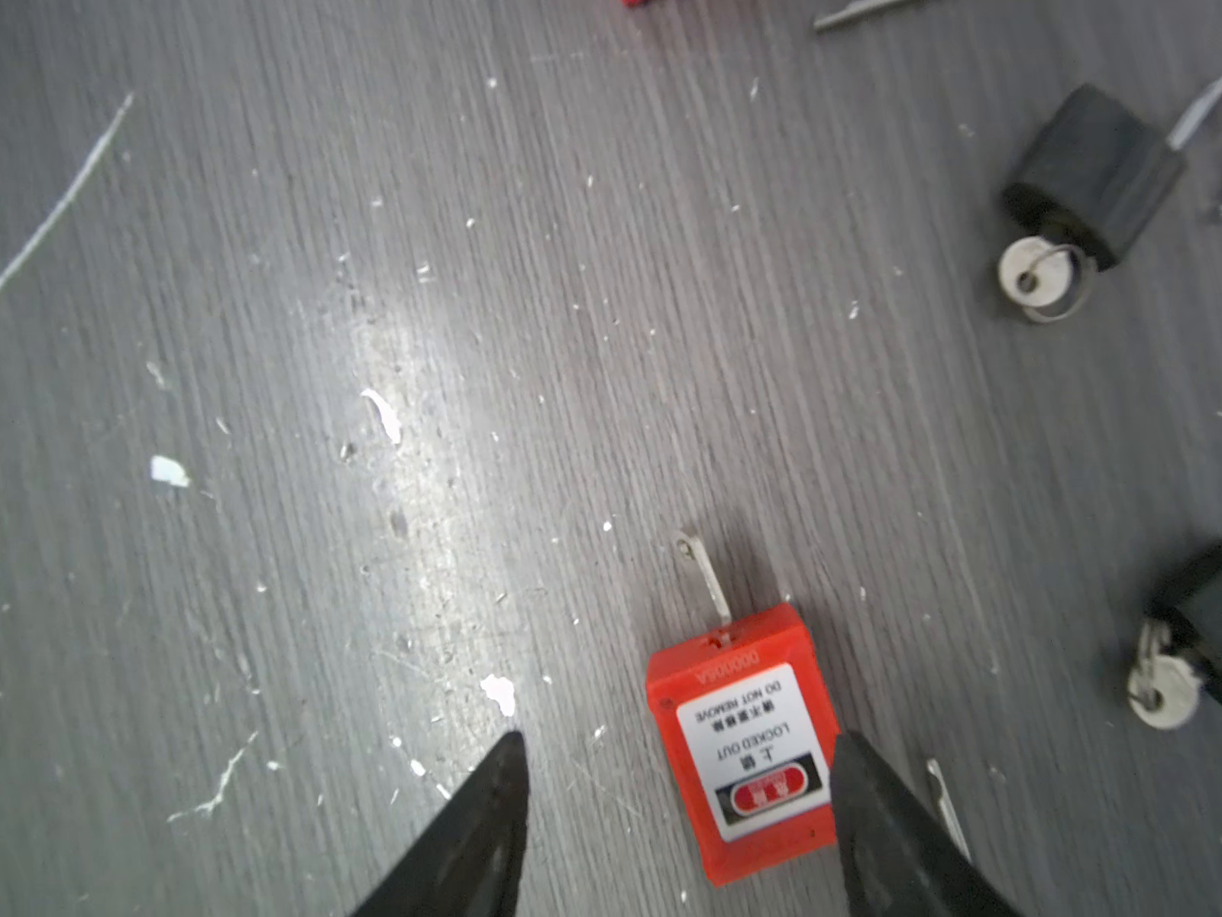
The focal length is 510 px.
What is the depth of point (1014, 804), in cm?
13.2
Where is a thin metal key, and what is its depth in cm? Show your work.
Pixel: (704, 575)
Endpoints: (681, 530), (732, 614)
Span in the image = √((732 - 681)² + (614 - 530)²) = 98 px
Real span ≈ 2.4 cm
Distance = focal length × real span / span in the image = 510 × 2.4 / 98 = 12.5 cm
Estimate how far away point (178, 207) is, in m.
0.140
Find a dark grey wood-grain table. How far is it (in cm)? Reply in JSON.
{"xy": [302, 238], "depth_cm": 13.9}
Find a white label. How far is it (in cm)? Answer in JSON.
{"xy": [746, 755], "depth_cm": 11.5}
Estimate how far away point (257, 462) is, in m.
0.138
